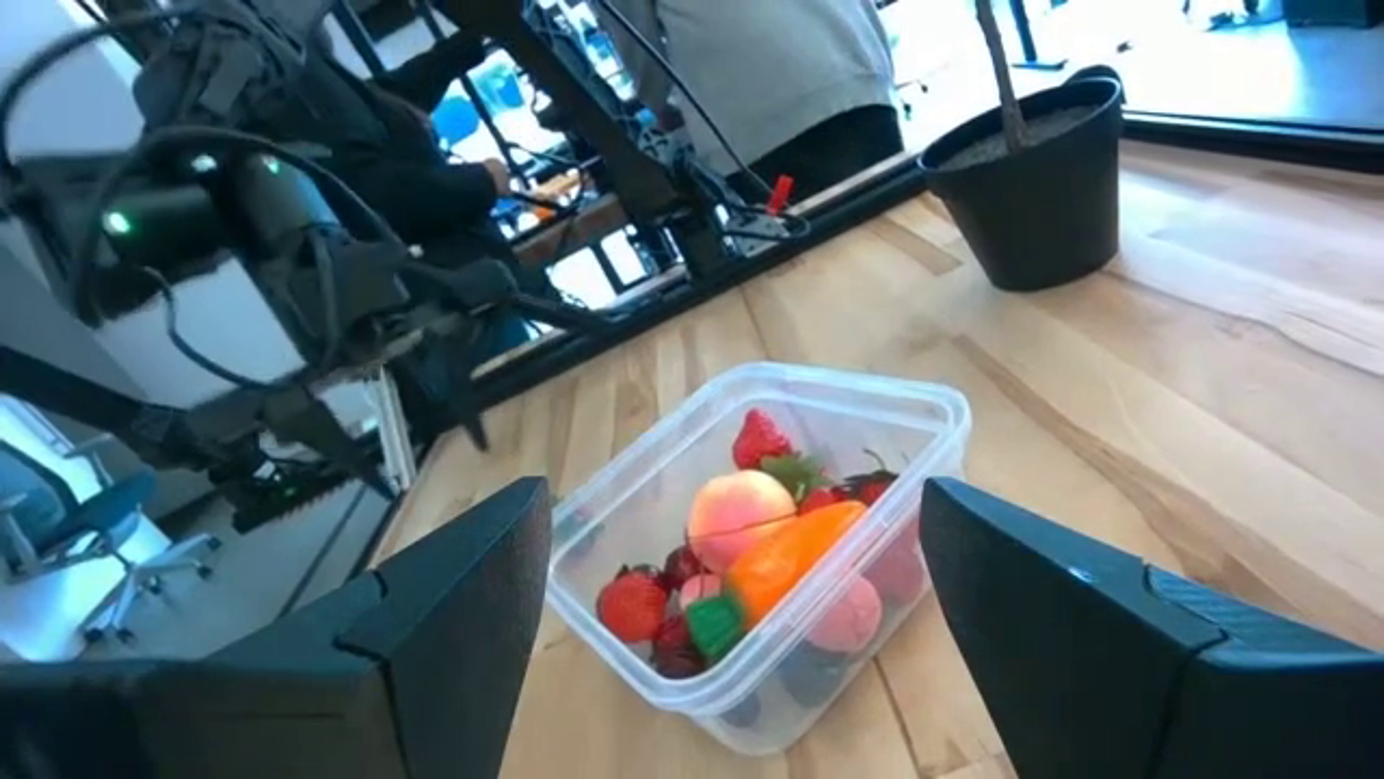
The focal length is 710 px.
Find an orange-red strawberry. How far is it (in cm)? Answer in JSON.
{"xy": [762, 442], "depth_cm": 37.5}
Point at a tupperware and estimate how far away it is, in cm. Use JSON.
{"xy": [766, 691], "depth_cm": 24.9}
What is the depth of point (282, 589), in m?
2.83
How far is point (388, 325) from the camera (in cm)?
38.7
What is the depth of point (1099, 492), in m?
0.30
